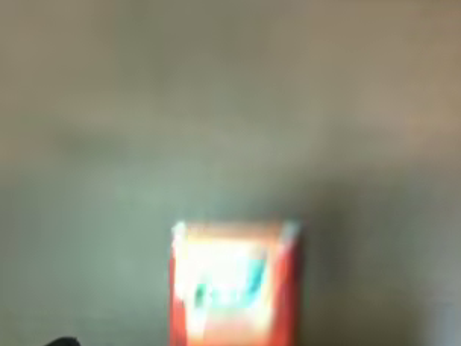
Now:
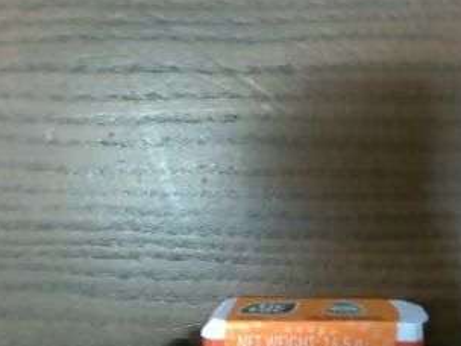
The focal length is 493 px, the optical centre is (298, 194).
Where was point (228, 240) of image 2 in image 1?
out of view
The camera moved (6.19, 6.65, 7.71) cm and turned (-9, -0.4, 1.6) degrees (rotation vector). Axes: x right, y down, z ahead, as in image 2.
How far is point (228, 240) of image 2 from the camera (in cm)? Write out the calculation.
Match in image 1: out of view, so can't triangulate
Estimated depth ≈ 9.6 cm
